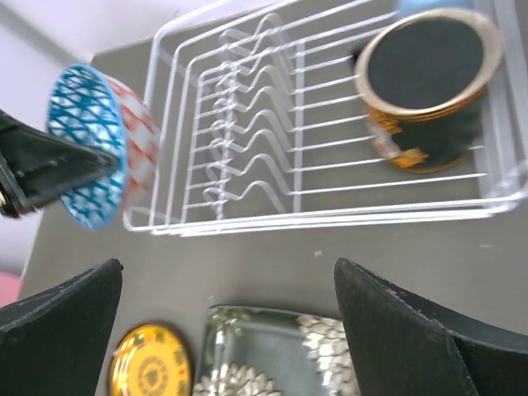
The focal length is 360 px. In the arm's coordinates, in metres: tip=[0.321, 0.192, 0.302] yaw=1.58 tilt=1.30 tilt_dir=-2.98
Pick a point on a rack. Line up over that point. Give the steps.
Rack: at (266, 147)
Going straight down, the gripper lands at: (360, 324)
Offset right in the image: about -0.095 m
Offset up in the image: about 0.243 m
Image right, in the arm's axes = (cos(yaw), sin(yaw)) = (cos(1.58), sin(1.58)) = (-0.009, 1.000)
Image up, in the arm's axes = (-sin(yaw), cos(yaw)) = (-1.000, -0.009)
Move = offset right * image right + offset up * image up = -0.095 * (-0.009, 1.000) + 0.243 * (-1.000, -0.009) = (-0.242, -0.097) m
Target = tip + move = (0.321, 0.192) + (-0.242, -0.097) = (0.079, 0.095) m
Length of the move = sqrt((-0.242)^2 + (-0.097)^2) = 0.261 m
Lined up before the move (within 0.02 m)? 0.261 >= 0.02, so no
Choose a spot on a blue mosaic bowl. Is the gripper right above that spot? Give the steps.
Blue mosaic bowl: at (84, 116)
Going straight down, the gripper lands at: (360, 324)
Offset right in the image: about -0.154 m
Offset up in the image: about 0.153 m
Image right, in the arm's axes = (cos(yaw), sin(yaw)) = (cos(1.58), sin(1.58)) = (-0.009, 1.000)
Image up, in the arm's axes = (-sin(yaw), cos(yaw)) = (-1.000, -0.009)
Move = offset right * image right + offset up * image up = -0.154 * (-0.009, 1.000) + 0.153 * (-1.000, -0.009) = (-0.152, -0.155) m
Target = tip + move = (0.321, 0.192) + (-0.152, -0.155) = (0.169, 0.037) m
Length of the move = sqrt((-0.152)^2 + (-0.155)^2) = 0.217 m
Lined up (within 0.02 m)? 0.217 >= 0.02, so no
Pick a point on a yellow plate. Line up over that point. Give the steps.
Yellow plate: at (150, 372)
Going straight down, the gripper lands at: (360, 324)
Offset right in the image: about -0.288 m
Offset up in the image: about -0.049 m
Image right, in the arm's axes = (cos(yaw), sin(yaw)) = (cos(1.58), sin(1.58)) = (-0.009, 1.000)
Image up, in the arm's axes = (-sin(yaw), cos(yaw)) = (-1.000, -0.009)
Move = offset right * image right + offset up * image up = -0.288 * (-0.009, 1.000) + (-0.049) * (-1.000, -0.009) = (0.052, -0.288) m
Target = tip + move = (0.321, 0.192) + (0.052, -0.288) = (0.373, -0.096) m
Length of the move = sqrt(0.052^2 + (-0.288)^2) = 0.293 m
Lined up before the move (within 0.02 m)? 0.293 >= 0.02, so no
